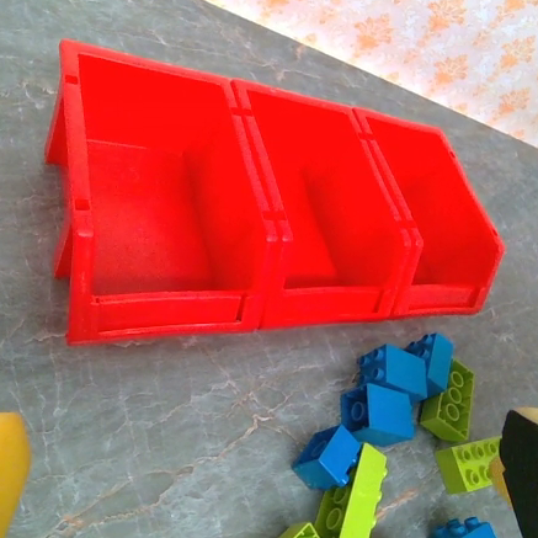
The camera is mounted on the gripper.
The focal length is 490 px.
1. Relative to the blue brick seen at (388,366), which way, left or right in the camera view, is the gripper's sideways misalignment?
Left.
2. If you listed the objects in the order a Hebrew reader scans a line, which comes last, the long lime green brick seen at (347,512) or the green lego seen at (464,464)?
The long lime green brick.
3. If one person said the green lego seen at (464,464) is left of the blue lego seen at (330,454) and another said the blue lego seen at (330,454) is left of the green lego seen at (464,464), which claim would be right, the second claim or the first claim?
The second claim.
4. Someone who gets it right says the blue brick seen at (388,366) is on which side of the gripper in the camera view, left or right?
Right.
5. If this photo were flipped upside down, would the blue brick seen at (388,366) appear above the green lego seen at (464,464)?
No.
